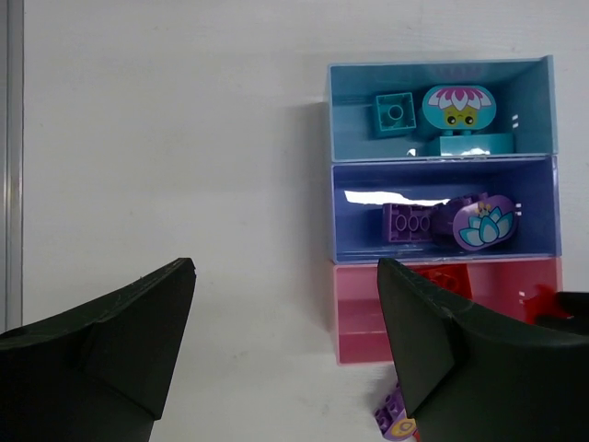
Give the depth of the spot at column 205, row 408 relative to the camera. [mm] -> ~331 mm.
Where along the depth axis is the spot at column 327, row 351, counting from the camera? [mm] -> ~332 mm.
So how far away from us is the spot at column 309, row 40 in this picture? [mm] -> ~337 mm.
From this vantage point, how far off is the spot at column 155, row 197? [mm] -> ~334 mm.
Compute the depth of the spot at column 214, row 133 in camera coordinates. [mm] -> ~335 mm.
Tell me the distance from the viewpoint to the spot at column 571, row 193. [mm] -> ~334 mm.
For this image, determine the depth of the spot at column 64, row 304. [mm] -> ~332 mm.
